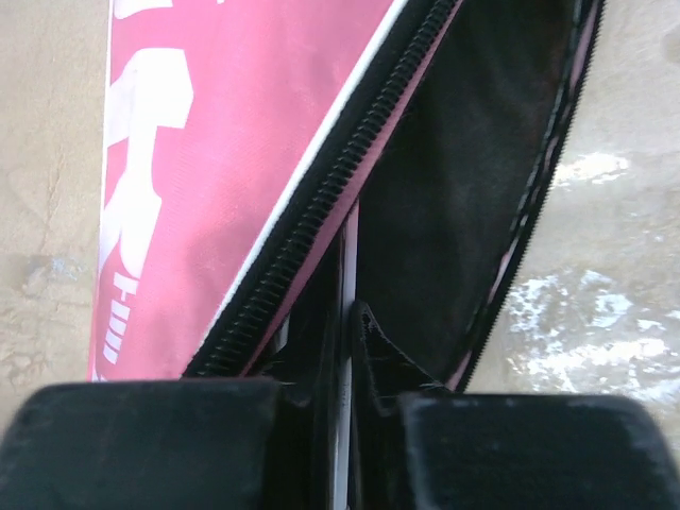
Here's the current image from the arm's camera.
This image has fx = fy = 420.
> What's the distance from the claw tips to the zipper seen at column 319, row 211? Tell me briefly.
My estimate: 2.2 inches.
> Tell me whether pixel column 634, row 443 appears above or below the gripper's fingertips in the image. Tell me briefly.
In the image, pixel column 634, row 443 is below the gripper's fingertips.
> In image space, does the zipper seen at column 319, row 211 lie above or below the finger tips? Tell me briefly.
The zipper seen at column 319, row 211 appears above the finger tips in the photo.
